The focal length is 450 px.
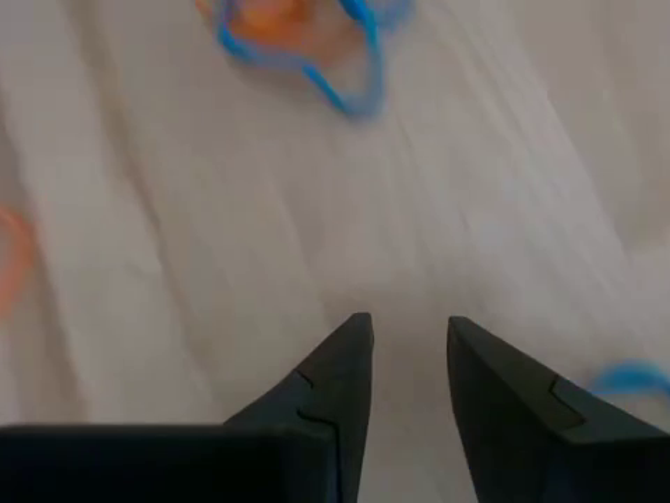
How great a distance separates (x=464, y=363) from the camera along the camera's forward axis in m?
0.088

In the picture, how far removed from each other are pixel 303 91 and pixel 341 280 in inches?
2.70

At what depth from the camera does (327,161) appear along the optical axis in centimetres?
15.7

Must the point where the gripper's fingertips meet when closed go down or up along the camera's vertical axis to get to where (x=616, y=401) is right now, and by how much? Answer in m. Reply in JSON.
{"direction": "down", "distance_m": 0.025}

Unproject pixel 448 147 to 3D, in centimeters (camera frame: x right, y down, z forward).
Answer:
(3.8, -3.4, 14.7)

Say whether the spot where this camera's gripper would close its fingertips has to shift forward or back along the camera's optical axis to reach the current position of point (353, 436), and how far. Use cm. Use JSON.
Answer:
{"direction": "back", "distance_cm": 3.7}

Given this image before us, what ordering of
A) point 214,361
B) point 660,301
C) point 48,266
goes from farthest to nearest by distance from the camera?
1. point 48,266
2. point 214,361
3. point 660,301

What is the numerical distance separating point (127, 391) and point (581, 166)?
17.0cm

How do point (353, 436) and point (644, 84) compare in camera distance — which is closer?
point (353, 436)

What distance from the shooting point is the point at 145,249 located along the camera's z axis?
0.558 ft

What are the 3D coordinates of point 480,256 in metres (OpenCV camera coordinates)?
(0.046, 0.002, 0.140)

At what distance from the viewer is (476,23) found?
15.0cm

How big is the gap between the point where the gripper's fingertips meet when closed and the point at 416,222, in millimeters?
48

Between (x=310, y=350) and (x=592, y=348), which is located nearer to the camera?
(x=592, y=348)

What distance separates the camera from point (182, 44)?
178mm

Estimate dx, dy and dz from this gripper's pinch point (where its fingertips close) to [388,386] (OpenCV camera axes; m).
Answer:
(-0.002, 0.023, 0.034)

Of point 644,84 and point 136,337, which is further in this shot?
point 136,337

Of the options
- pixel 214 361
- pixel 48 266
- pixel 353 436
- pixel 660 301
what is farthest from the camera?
pixel 48 266

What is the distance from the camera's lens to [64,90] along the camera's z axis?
0.620 feet

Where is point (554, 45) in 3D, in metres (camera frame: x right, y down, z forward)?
(0.072, -0.067, 0.142)

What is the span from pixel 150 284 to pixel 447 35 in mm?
136

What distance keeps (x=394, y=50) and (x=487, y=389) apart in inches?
4.83

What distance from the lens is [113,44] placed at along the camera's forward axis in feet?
0.611

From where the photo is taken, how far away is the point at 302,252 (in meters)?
0.155

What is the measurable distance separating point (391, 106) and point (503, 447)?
0.381ft

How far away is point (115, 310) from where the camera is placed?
17.0 centimetres

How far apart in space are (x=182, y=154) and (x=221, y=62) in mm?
37
